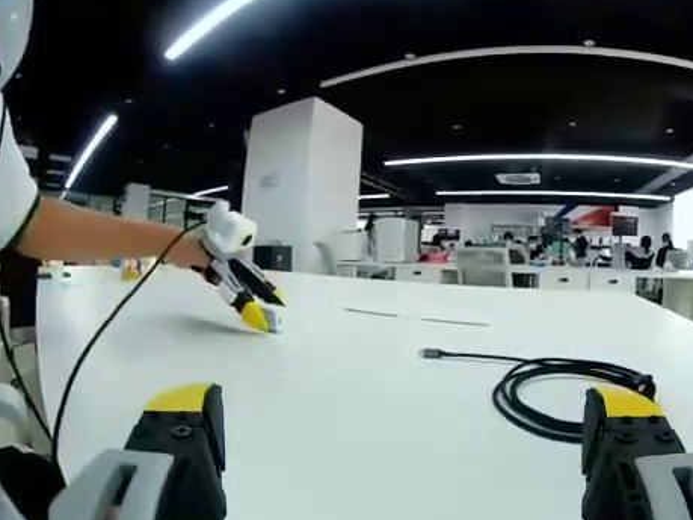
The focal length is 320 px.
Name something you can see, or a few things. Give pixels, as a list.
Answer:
- cable (554, 392)

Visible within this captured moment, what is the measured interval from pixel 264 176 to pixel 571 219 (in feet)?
17.068

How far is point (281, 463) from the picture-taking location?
0.544ft

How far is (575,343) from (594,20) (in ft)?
9.117

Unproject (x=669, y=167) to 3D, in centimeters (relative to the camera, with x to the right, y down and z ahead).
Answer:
(545.2, -163.9, 315.5)

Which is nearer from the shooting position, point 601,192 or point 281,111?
point 281,111

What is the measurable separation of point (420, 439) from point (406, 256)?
105.39 inches

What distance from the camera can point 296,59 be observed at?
9.025 feet

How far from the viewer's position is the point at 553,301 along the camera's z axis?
28.24 inches

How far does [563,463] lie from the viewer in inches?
5.19

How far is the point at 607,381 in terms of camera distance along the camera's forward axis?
22.2cm

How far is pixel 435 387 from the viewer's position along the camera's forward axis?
0.280m

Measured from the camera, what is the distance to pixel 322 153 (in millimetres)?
3518

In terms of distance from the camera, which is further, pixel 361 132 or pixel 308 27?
pixel 361 132

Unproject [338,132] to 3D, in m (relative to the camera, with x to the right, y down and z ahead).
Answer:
(-0.133, -1.571, 3.737)

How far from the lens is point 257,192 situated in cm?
373.4

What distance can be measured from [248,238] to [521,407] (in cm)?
43.7

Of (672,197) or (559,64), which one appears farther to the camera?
(672,197)
